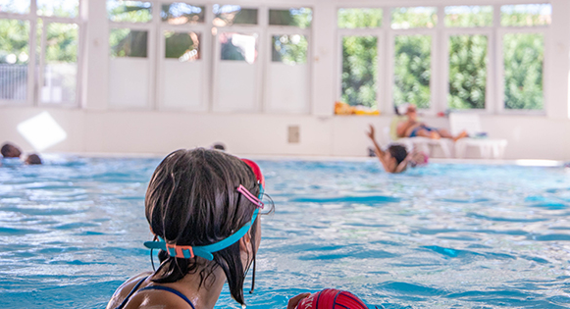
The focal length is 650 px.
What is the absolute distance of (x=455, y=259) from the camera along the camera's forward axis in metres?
4.12

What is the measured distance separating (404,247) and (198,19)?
36.2 feet

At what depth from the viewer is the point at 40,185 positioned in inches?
302

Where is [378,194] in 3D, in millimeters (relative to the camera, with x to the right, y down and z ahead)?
(1089, 471, 7608)

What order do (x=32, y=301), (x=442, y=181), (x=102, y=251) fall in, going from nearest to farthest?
(x=32, y=301) < (x=102, y=251) < (x=442, y=181)

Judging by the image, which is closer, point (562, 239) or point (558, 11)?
point (562, 239)

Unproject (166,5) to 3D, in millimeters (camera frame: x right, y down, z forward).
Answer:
(-2654, -3333, 14360)

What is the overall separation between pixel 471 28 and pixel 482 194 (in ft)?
25.3

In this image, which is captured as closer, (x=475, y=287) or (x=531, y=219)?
(x=475, y=287)

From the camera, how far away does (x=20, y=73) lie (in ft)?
44.5

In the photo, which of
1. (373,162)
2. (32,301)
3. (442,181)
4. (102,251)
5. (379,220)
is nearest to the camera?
(32,301)

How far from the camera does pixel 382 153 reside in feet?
33.4

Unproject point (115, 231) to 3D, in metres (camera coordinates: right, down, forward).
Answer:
(-1.31, 0.59, 4.97)

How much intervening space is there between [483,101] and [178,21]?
7112 mm

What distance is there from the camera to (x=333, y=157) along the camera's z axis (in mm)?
13637

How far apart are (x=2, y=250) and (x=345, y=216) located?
307 cm

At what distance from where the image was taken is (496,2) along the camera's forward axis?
1416 centimetres

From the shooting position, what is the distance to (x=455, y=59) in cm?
1471

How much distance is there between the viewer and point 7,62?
13448mm

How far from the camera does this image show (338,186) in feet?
27.7

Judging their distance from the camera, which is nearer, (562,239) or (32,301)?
(32,301)

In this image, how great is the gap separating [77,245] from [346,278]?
6.28 ft

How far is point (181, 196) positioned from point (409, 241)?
3345 mm
